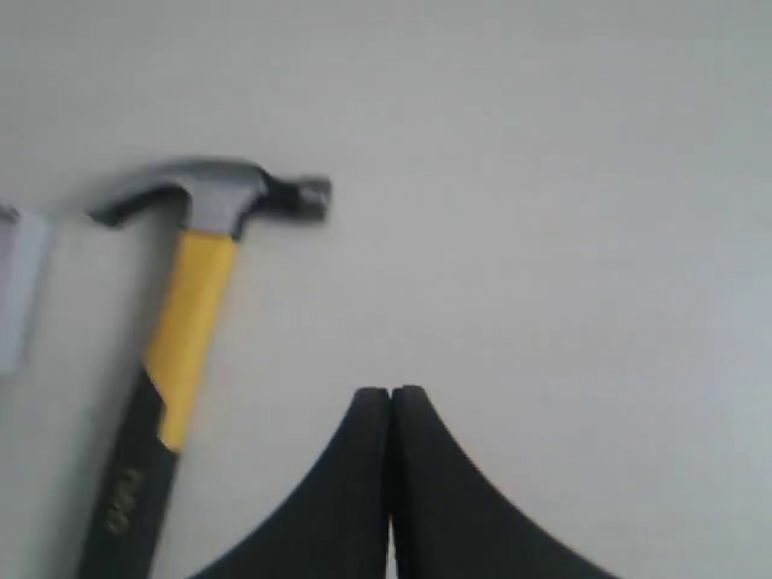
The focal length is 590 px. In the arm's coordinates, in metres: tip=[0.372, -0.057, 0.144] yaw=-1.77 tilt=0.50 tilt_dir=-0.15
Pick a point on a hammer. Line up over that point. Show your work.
Hammer: pixel (182, 327)
Going straight down, the gripper lands at: (389, 386)
Gap right in the picture ≈ -0.094 m
Gap up in the picture ≈ 0.026 m
Picture right, in the arm's axes = (cos(yaw), sin(yaw)) = (cos(-1.77), sin(-1.77)) = (-0.198, -0.980)
Picture up, in the arm's axes = (-sin(yaw), cos(yaw)) = (0.980, -0.198)
Move = gap right · picture right + gap up · picture up = -0.094 · (-0.198, -0.980) + 0.026 · (0.980, -0.198) = (0.044, 0.087) m
Goal = tip + move = (0.372, -0.057) + (0.044, 0.087) = (0.416, 0.030) m
Distance to move = √(0.044² + 0.087²) = 0.097 m
Lined up to begin with (within 0.02 m)? 0.097 ≥ 0.02, so no
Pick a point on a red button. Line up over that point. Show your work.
Red button: pixel (22, 290)
Going straight down, the gripper lands at: (389, 386)
Gap right in the picture ≈ -0.179 m
Gap up in the picture ≈ 0.043 m
Picture right, in the arm's axes = (cos(yaw), sin(yaw)) = (cos(-1.77), sin(-1.77)) = (-0.198, -0.980)
Picture up, in the arm's axes = (-sin(yaw), cos(yaw)) = (0.980, -0.198)
Move = gap right · picture right + gap up · picture up = -0.179 · (-0.198, -0.980) + 0.043 · (0.980, -0.198) = (0.078, 0.167) m
Goal = tip + move = (0.372, -0.057) + (0.078, 0.167) = (0.450, 0.110) m
Distance to move = √(0.078² + 0.167²) = 0.184 m
Lined up to begin with (within 0.02 m)? 0.184 ≥ 0.02, so no
